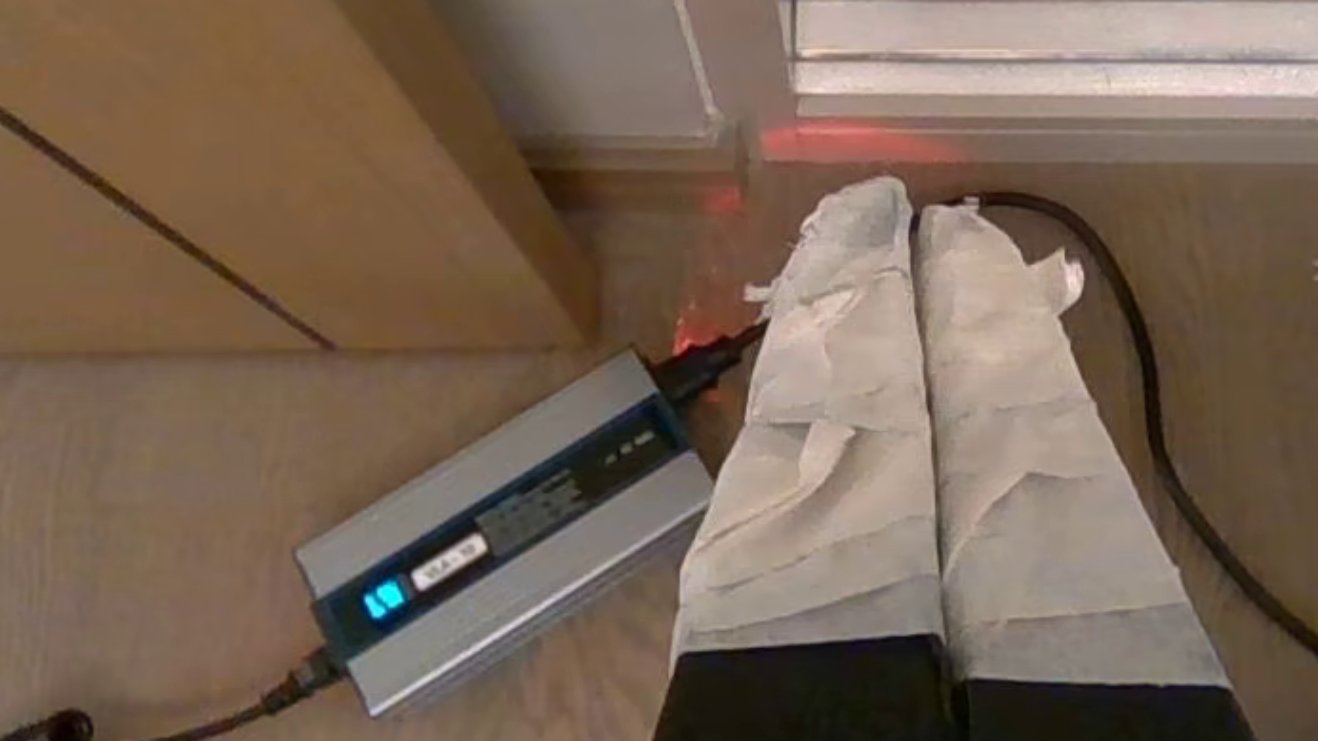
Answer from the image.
how long is the thing, the small grey power box seen at (538, 515)
22.1 cm.
Tell me the width of the small grey power box seen at (538, 515) in the real world.
10.5 cm.
Could you estimate how far the small grey power box seen at (538, 515) is from the camera?
67.5 cm.
